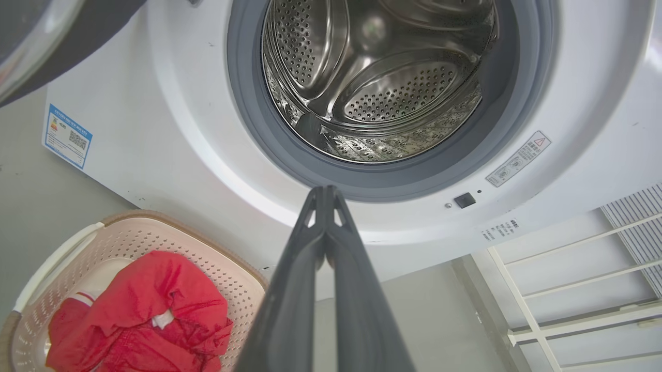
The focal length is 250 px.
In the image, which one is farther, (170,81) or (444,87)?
(444,87)

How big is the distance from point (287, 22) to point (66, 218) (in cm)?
59.5

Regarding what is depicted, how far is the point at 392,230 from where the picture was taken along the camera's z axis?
1.357ft

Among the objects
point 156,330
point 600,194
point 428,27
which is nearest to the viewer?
point 600,194

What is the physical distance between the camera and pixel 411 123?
2.330ft

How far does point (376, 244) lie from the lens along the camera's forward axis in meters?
0.414

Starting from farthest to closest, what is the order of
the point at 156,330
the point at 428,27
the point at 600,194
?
the point at 428,27
the point at 156,330
the point at 600,194

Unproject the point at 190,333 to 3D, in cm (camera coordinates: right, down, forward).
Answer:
(-22.9, 25.2, 40.1)

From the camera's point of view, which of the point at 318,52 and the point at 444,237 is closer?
the point at 444,237

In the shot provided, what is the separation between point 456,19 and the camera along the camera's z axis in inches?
21.85

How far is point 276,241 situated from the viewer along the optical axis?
0.451 meters

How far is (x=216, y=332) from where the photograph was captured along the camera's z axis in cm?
40.9

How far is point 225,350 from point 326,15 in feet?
2.365

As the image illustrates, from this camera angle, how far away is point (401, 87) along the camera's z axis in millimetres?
684

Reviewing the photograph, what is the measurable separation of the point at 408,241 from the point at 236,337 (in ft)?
1.118

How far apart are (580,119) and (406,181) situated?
20.1 cm

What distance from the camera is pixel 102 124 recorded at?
0.345m

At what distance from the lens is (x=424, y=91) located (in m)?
0.686

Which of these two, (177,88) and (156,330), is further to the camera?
(156,330)

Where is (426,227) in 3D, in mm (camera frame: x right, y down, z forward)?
(147, 78, 398)

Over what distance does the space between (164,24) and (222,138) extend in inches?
5.66

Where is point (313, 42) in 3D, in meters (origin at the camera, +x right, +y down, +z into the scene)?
(-0.048, -0.343, 0.638)

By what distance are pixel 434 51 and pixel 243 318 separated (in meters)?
0.711
